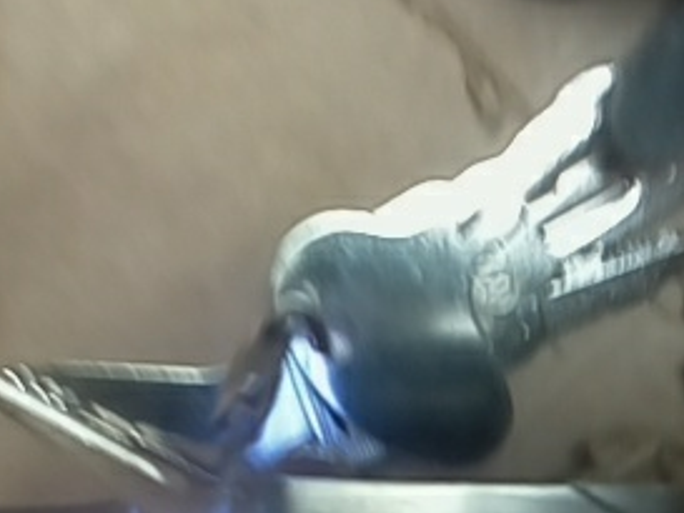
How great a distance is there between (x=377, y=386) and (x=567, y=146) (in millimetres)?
36

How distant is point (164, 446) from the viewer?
0.340 feet

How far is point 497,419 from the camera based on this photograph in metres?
0.103

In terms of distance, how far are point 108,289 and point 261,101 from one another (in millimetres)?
30

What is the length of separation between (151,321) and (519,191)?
0.047 m

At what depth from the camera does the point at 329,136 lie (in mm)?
101

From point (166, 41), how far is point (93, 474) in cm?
5.6

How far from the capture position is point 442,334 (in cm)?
10.2

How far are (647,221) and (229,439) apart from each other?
0.183 ft

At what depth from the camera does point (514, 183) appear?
10.1 centimetres

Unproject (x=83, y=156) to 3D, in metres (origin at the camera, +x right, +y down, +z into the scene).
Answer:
(-0.032, -0.013, 0.100)

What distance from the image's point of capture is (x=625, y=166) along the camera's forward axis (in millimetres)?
101

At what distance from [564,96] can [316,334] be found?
4.0 centimetres

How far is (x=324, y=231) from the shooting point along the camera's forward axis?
10.2 centimetres

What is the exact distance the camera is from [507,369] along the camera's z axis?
0.103 m

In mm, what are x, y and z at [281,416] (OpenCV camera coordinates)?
(-7, 20, 104)

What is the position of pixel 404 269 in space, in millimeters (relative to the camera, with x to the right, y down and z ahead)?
(7, 1, 102)

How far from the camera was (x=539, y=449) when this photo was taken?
10.4cm
